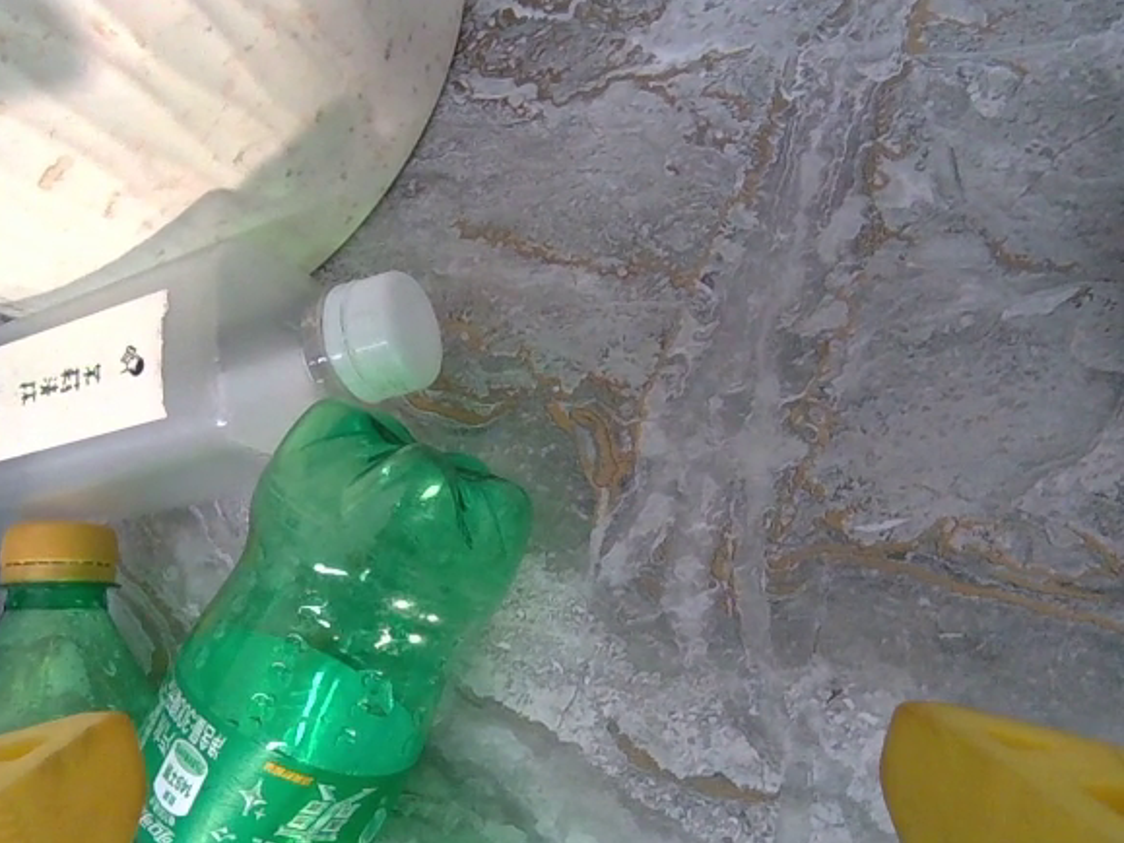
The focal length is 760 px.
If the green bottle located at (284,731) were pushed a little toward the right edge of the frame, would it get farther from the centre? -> No.
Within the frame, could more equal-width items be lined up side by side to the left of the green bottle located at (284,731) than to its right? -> No.
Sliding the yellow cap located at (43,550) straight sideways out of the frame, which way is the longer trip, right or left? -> Right.
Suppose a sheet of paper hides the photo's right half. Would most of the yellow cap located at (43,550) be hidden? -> No.
